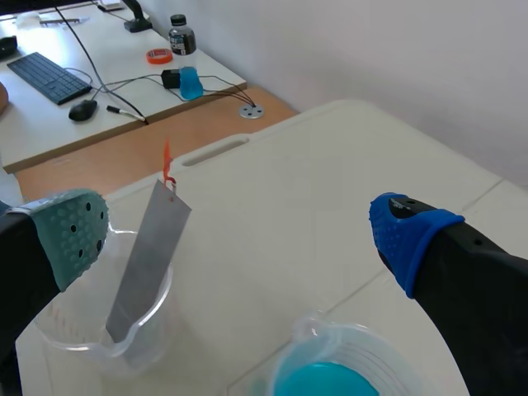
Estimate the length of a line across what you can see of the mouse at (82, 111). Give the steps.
True size ≈ 8.3 cm
Edges: (70, 118), (97, 104)
Apparent size = √((97 − 70)² + (118 − 104)²) = 30 px
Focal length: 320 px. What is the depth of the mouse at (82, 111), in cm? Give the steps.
Distance = focal length × true size ÷ apparent size = 320 × 8.3 ÷ 30 = 88.5 cm
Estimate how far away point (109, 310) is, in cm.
29.7
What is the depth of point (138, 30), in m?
1.339
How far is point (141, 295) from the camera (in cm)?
24.4
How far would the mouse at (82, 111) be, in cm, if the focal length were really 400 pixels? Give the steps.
Distance = focal length × true size ÷ apparent size = 400 × 8.3 ÷ 30 = 110.7 cm
